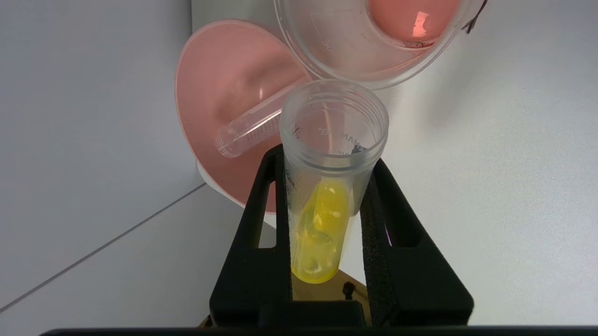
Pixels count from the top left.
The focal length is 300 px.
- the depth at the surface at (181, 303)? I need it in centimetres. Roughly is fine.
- About 54 centimetres from the camera.
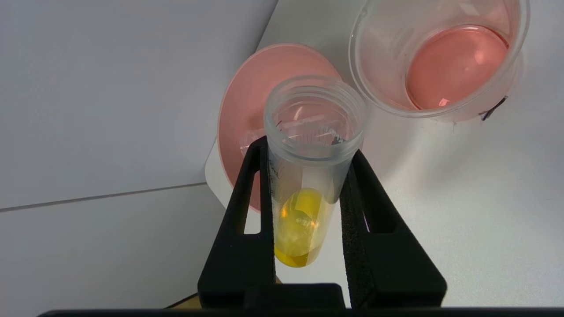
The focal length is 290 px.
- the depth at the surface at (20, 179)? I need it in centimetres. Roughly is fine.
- About 26 centimetres from the camera.
